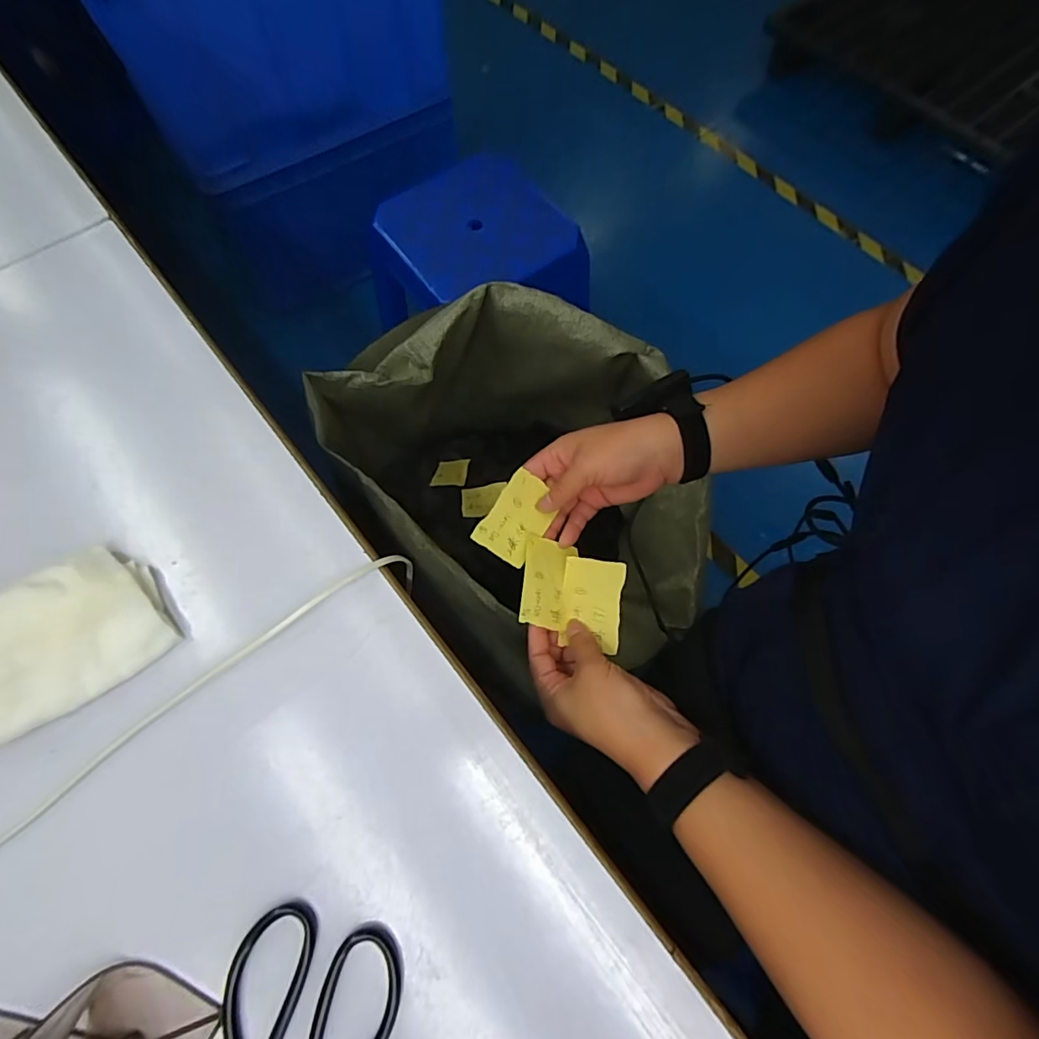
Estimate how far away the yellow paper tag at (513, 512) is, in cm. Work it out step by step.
Edge pixels: (543, 482), (493, 554)
Physical size ≈ 7.6 cm
Apparent size = sqrt((543 - 493)^2 + (554 - 482)^2) = 88 px
Focal length ≈ 510 px
Distance from the camera = focal length * physical size / apparent size = 510 * 7.6 / 88 = 44.0 cm
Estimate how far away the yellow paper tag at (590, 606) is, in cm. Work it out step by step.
Edge pixels: (616, 562), (607, 655)
Physical size ≈ 7.8 cm
Apparent size = sqrt((616 - 607)^2 + (655 - 562)^2) = 93 px
Distance from the camera = focal length * physical size / apparent size = 510 * 7.8 / 93 = 42.8 cm
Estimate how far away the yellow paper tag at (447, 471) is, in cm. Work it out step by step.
Edge pixels: (429, 485), (470, 460)
Physical size ≈ 7.4 cm
Apparent size = sqrt((470 - 429)^2 + (485 - 460)^2) = 48 px
Distance from the camera = focal length * physical size / apparent size = 510 * 7.4 / 48 = 78.6 cm
